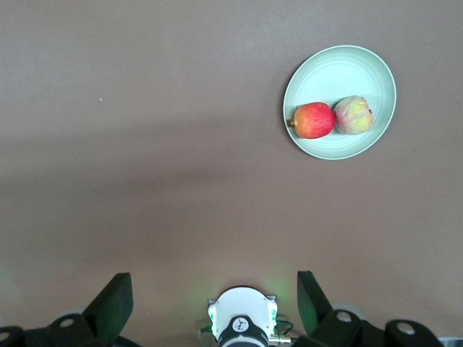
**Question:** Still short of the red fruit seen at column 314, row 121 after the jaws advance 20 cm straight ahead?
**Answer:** yep

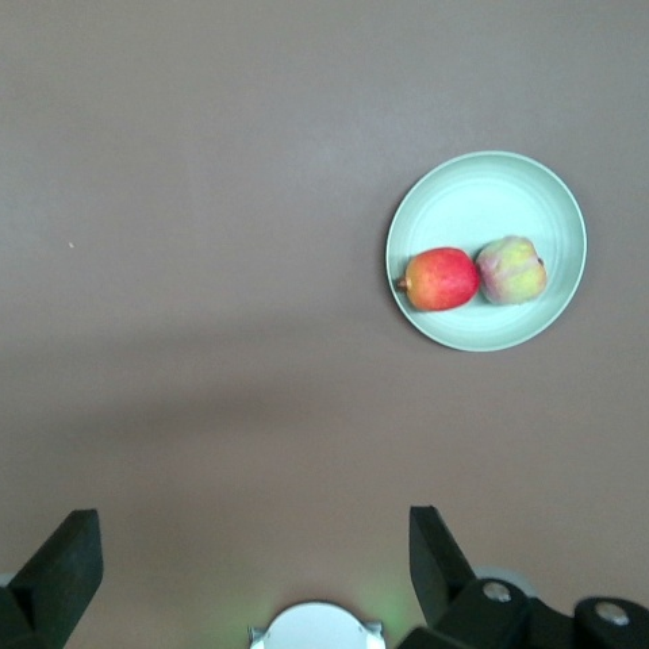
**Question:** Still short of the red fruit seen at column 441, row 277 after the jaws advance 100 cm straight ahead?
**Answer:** nope

